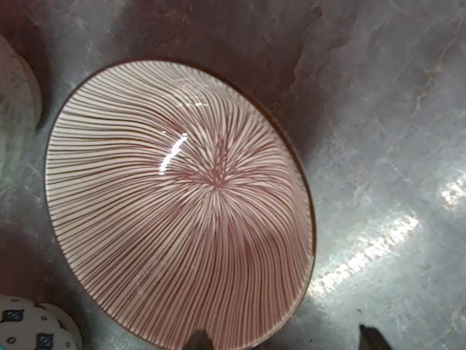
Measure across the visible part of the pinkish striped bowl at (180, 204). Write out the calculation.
Actual size ≈ 11.5 cm
Edges: (97, 73), (261, 341)
Apparent size = √((261 − 97)² + (341 − 73)²) = 314 px
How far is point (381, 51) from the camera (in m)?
0.153
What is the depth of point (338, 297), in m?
0.189
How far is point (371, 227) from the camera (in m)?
0.175
